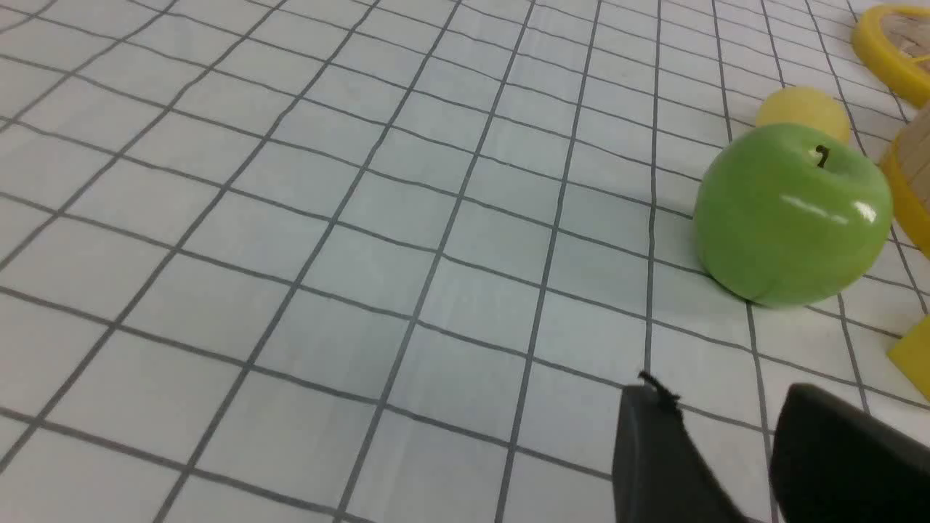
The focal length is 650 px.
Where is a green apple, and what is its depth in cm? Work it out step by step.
Position in the image: (791, 214)
Opposite edges: (744, 297), (834, 139)
Apparent span = √((834 - 744)² + (297 - 139)²) = 182 px
Real span ≈ 7.7 cm
Distance from the camera = focal length × real span / apparent span = 650 × 7.7 / 182 = 27.5 cm
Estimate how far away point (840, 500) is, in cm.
9.5
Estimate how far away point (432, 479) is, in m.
0.218
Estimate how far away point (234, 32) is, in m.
0.370
